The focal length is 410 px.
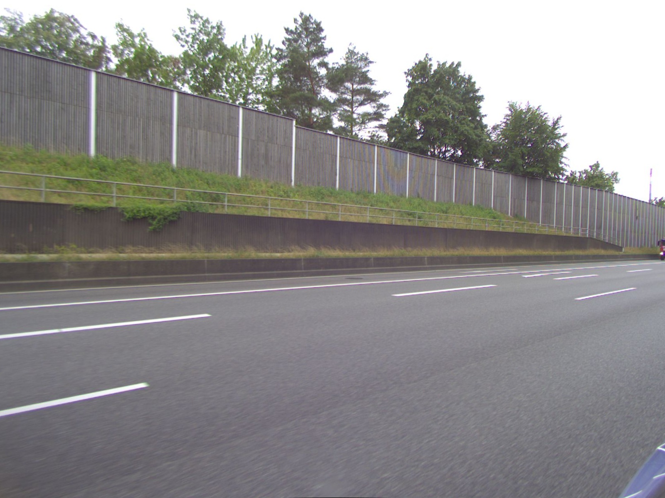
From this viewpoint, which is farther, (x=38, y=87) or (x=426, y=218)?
(x=426, y=218)

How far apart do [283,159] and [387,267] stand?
10.1m

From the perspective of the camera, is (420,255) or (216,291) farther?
(420,255)

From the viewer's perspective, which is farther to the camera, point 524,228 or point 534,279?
point 524,228

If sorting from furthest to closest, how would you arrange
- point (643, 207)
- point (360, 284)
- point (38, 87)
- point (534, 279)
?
point (643, 207) → point (534, 279) → point (360, 284) → point (38, 87)

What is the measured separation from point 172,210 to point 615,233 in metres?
62.5

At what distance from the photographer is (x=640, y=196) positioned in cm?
6518

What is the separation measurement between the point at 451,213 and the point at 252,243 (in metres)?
20.1

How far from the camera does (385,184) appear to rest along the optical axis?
34.0 meters

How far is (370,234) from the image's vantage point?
25.4 meters

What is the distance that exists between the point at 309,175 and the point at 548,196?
3333cm

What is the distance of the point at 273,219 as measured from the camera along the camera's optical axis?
2105 centimetres

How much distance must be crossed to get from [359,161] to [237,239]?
15.3 meters

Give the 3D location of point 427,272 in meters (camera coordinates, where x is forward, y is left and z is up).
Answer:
(23.60, -5.44, -1.30)

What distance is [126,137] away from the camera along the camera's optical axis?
8.28 feet

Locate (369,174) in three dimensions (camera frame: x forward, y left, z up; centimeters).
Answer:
(3282, -292, 574)

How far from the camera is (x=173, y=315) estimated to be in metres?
8.88

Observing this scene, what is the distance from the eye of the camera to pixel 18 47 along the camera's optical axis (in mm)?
1976

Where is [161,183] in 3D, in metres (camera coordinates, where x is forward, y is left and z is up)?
(19.97, 8.21, 3.03)

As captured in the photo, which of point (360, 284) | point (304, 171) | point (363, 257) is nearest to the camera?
point (360, 284)

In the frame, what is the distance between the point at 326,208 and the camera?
2573 centimetres

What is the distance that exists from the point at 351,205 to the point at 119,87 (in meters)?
25.8

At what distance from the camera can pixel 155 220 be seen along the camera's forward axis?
17136 millimetres
